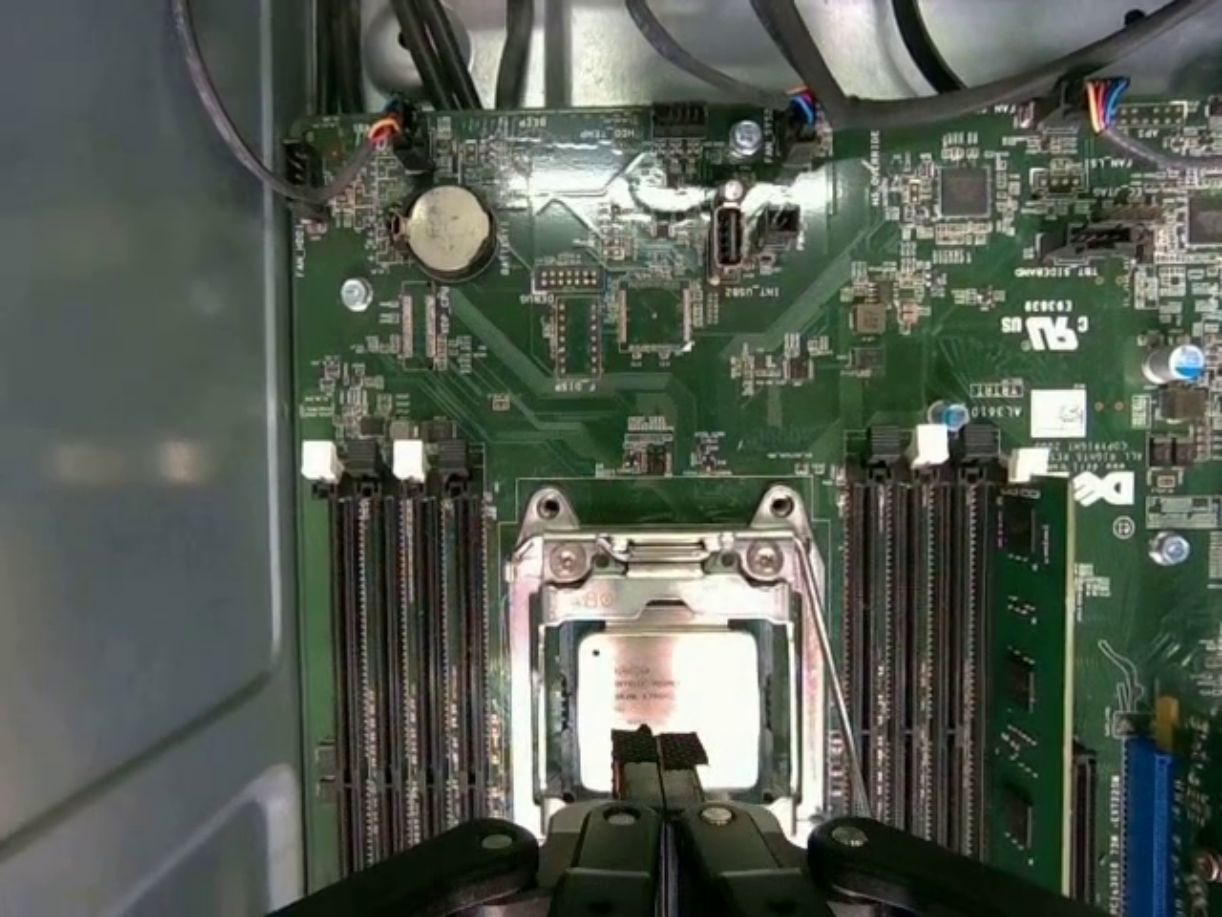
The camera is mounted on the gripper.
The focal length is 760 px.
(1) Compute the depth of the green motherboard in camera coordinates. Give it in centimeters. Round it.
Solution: roughly 18 centimeters
